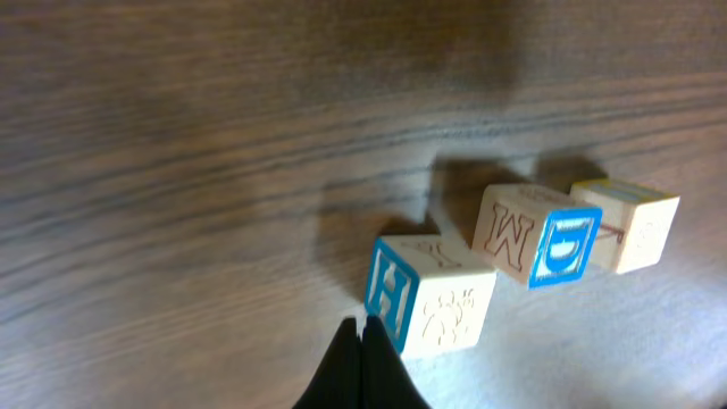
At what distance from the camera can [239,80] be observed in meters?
0.098

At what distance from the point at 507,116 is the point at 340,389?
4.60 inches

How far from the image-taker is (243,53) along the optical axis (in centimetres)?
9.7

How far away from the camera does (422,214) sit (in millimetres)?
137

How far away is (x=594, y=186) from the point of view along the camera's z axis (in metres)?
0.164

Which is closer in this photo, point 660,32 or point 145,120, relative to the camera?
point 145,120

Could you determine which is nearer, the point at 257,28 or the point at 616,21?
the point at 257,28

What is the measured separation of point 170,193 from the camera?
0.329ft

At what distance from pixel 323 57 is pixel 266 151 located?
0.104ft

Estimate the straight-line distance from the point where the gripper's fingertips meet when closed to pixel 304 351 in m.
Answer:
0.050

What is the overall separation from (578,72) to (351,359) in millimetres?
143

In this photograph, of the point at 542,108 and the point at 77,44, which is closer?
the point at 77,44

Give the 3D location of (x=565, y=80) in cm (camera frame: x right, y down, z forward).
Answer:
(7.9, -5.0, 14.5)

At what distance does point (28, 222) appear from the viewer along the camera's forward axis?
8.9cm

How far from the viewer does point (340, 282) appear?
132 millimetres

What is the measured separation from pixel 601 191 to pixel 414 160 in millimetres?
90

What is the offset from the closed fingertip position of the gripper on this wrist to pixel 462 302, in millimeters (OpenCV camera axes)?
(32, -3, 22)

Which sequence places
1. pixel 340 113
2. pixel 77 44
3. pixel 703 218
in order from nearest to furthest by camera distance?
pixel 77 44 < pixel 340 113 < pixel 703 218

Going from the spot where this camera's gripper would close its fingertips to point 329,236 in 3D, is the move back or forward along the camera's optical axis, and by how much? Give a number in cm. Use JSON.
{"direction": "forward", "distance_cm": 2.9}

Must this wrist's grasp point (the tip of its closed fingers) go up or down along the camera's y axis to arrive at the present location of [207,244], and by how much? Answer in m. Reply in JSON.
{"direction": "up", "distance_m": 0.022}

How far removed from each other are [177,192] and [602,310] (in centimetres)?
23.1

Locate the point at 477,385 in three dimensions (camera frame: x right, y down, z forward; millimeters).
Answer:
(57, 92, 186)

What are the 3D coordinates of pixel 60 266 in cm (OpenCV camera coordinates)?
(-7.9, 1.6, 9.5)

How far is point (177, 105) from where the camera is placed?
94 mm

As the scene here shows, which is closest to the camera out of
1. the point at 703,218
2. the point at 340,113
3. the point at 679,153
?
the point at 340,113

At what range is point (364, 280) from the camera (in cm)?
13.6

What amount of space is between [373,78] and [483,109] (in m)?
0.045
